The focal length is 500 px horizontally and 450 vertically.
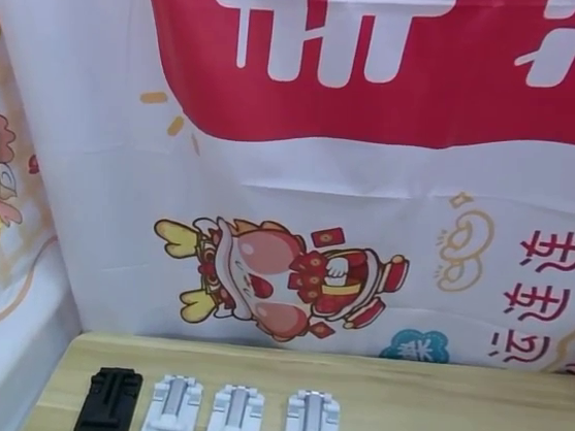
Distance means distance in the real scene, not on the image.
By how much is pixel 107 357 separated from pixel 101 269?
15.0 centimetres

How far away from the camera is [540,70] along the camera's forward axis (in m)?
0.533

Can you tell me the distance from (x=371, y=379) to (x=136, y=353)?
351mm

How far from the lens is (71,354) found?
2.333 feet

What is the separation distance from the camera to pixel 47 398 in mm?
635

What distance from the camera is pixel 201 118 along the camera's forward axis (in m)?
0.558

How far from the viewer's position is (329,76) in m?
0.514

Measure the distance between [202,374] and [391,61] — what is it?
513mm

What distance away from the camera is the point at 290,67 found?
0.518 m

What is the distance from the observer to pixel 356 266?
66.0 cm

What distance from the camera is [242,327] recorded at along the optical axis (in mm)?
778

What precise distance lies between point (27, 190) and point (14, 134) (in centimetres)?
9.3

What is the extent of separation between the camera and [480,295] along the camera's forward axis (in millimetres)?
697

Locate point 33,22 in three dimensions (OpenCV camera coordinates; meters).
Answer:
(-0.270, -0.228, 0.509)

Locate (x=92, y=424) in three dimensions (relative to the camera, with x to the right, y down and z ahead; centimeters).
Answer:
(-25.3, 30.4, 59.9)

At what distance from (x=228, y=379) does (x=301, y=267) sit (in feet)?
0.710

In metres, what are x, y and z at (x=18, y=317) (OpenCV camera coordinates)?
(-0.373, 0.158, 0.632)

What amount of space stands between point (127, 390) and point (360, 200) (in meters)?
0.421
